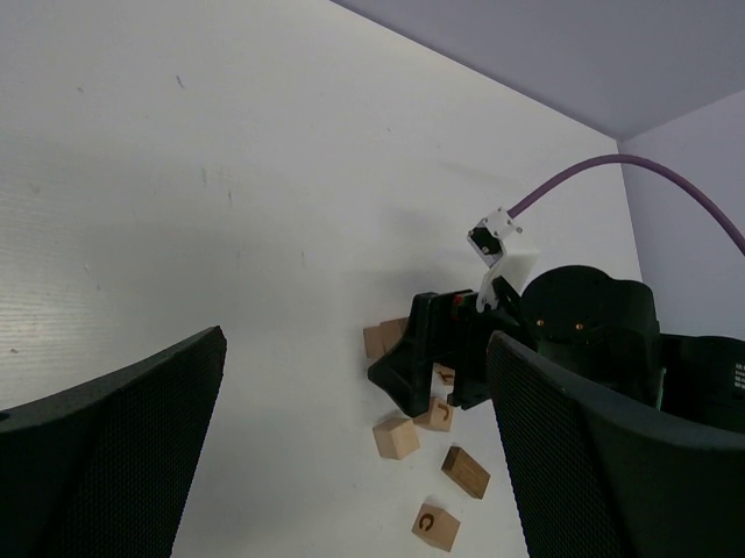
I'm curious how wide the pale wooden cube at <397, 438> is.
About 1.5 inches, judging by the image.
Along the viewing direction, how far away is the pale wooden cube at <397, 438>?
I'd say 17.0 inches.
